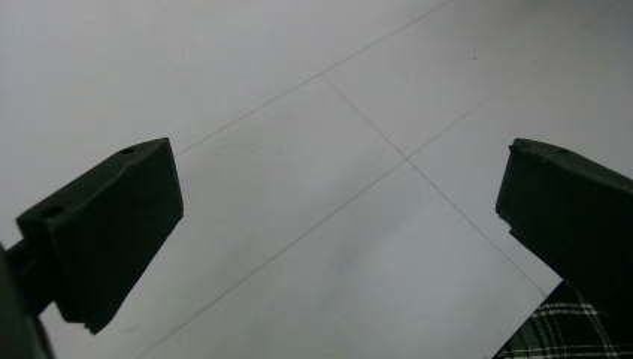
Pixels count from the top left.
### Depth of the surface at [582, 39] from the viewer? Use millimetres. A rough figure will do.
267 mm

### From the surface at [582, 39], how far is the surface at [451, 298]? Use millimetres. A rough figure will do.
251 mm

### distance from camera to the surface at [251, 232]? Use millimetres. A rough figure will do.
189 mm

